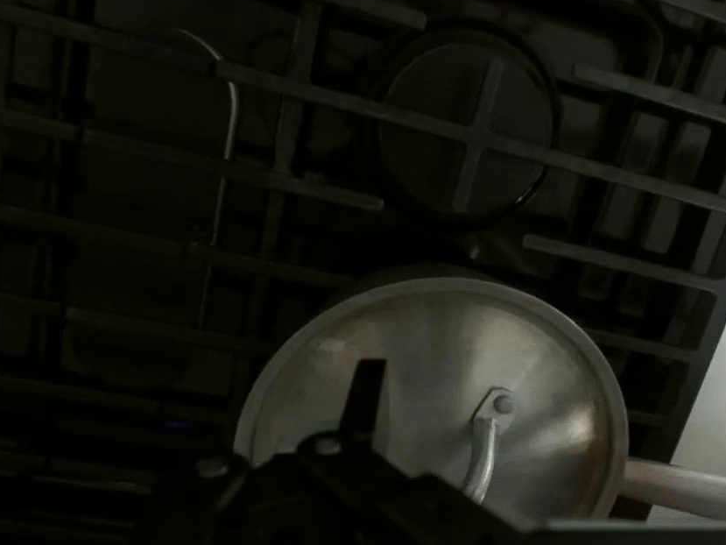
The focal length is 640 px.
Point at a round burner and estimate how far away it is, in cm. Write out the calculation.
Location: (467, 76)
Endpoints: (434, 219), (490, 25)
Apparent span = sqrt((490 - 434)^2 + (219 - 25)^2) = 202 px
Actual span ≈ 13.0 cm
Depth = focal length * actual span / apparent span = 640 * 13.0 / 202 = 41.2 cm
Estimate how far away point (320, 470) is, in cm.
10.8
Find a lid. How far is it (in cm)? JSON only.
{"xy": [470, 339], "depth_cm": 29.9}
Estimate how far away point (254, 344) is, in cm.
38.8
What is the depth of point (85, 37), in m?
0.34
